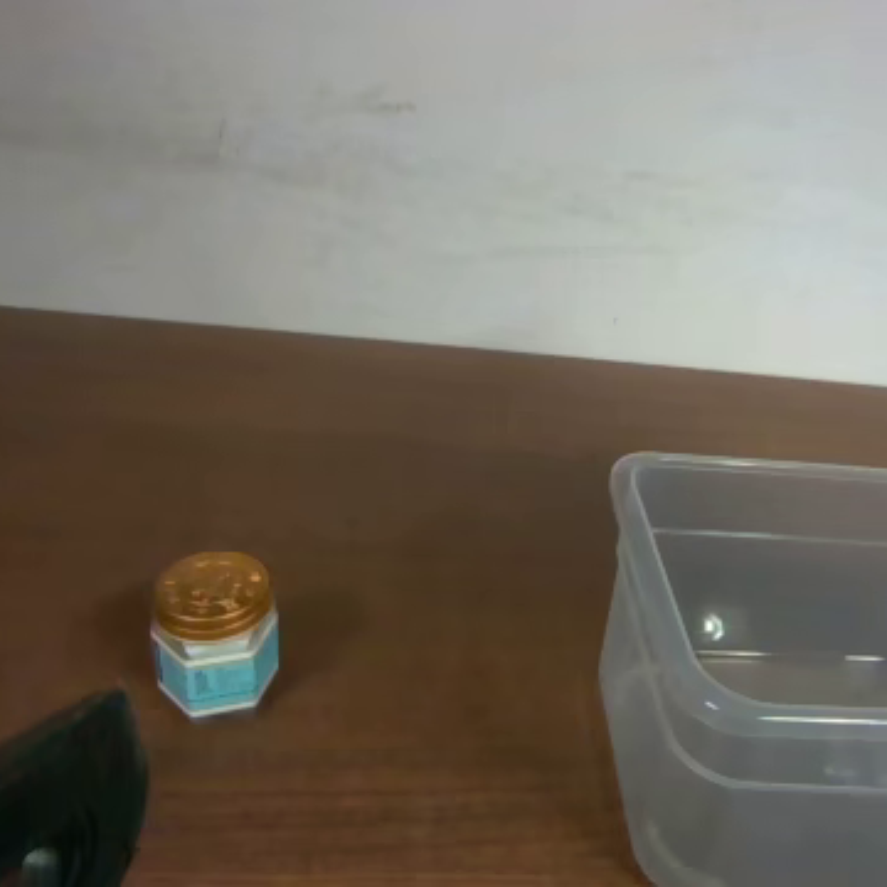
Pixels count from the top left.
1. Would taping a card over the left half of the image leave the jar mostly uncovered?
no
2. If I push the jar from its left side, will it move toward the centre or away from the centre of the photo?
toward the centre
